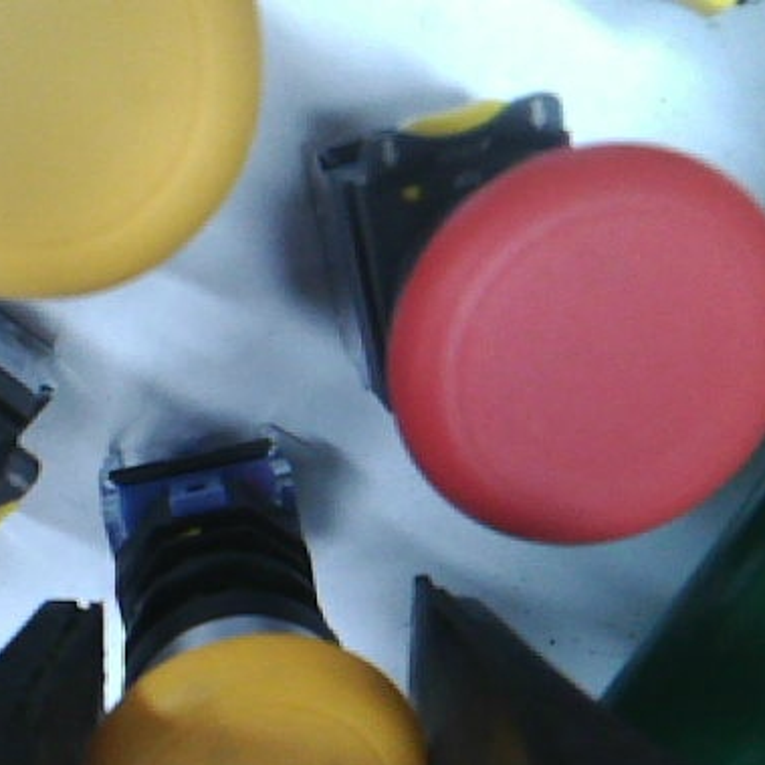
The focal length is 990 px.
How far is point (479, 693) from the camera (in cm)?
10.1
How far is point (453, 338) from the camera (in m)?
0.089
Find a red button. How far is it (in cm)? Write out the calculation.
Position in the image: (596, 334)
Edge pixels: (593, 148), (593, 539)
Apparent span = 539 - 148 = 391 px
True span ≈ 3.7 cm
Depth = focal length · true span / apparent span = 990 · 3.7 / 391 = 9.4 cm
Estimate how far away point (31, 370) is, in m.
0.150
